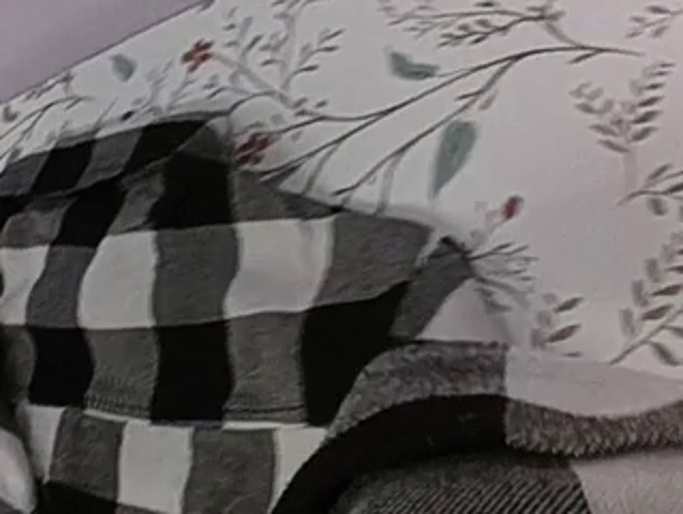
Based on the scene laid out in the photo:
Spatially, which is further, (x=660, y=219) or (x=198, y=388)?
(x=198, y=388)

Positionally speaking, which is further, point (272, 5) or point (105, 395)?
point (272, 5)

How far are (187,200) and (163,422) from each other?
0.284 ft

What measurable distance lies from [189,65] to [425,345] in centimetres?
20.5

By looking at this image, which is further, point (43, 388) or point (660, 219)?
point (43, 388)

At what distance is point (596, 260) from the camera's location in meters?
0.21

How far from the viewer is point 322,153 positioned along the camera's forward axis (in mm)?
282

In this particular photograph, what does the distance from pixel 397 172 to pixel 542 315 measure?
77mm

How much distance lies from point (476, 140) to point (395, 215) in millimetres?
39

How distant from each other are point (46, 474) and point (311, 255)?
15.2 centimetres

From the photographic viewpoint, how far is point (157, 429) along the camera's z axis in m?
0.27

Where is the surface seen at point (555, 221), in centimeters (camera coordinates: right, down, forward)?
(6.8, -1.1, 22.5)

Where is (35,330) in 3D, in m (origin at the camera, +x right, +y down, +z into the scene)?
(-0.139, 0.034, 0.312)

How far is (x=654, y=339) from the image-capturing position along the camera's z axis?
7.76 inches

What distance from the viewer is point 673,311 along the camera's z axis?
19.7cm

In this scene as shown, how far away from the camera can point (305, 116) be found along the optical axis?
293 mm

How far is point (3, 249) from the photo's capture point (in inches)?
13.33

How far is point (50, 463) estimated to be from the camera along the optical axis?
0.29 m

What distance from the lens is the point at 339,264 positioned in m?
0.25

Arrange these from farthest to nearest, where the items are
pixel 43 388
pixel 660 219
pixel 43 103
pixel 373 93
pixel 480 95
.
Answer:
pixel 43 103, pixel 43 388, pixel 373 93, pixel 480 95, pixel 660 219

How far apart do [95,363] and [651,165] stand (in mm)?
233

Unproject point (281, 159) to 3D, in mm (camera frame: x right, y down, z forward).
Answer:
(-24, -39, 292)

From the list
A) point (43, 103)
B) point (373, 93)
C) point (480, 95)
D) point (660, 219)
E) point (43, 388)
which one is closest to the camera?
point (660, 219)
